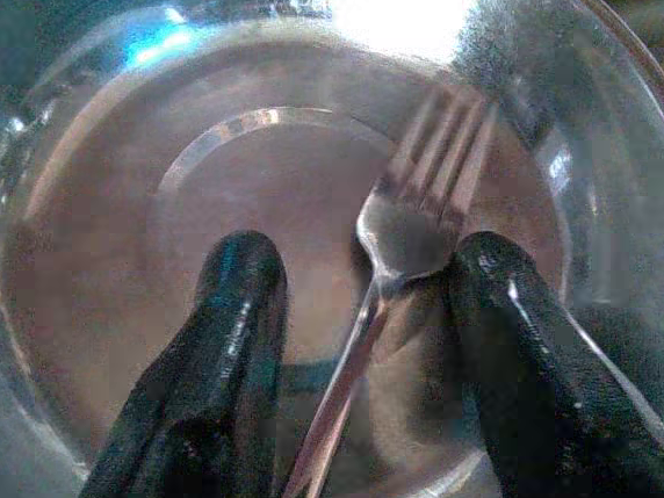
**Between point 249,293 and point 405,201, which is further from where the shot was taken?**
Point 405,201.

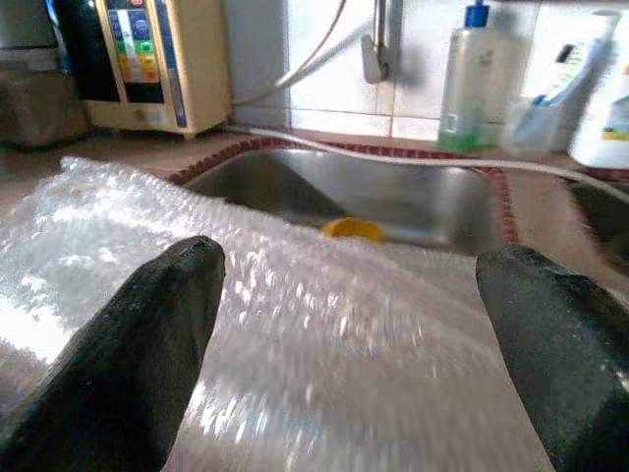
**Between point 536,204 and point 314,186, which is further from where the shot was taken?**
Point 314,186.

